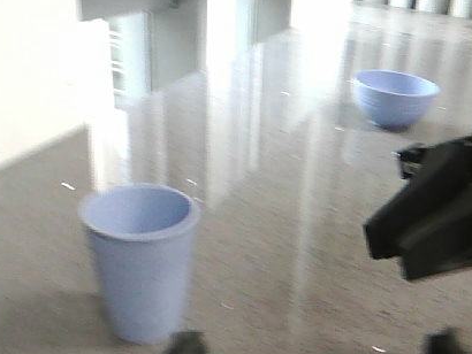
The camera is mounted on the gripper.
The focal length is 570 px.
Query: Width of the pale blue cup near (141, 223) please.
(A) 7.2 cm
(B) 14.5 cm
Result: (A) 7.2 cm
Query: quick check: the pale blue cup near (141, 223) or the blue bowl closer to cam?
(A) the blue bowl
(B) the pale blue cup
Result: (B) the pale blue cup
Query: Longest side of the pale blue cup near (141, 223) — how long?
(A) 8.4 cm
(B) 18.3 cm
(C) 12.4 cm
(D) 26.9 cm
Result: (C) 12.4 cm
Query: Estimate the distance that separates the blue bowl near (394, 99) and the pale blue cup near (141, 223).
(A) 24.8 cm
(B) 54.4 cm
Result: (B) 54.4 cm
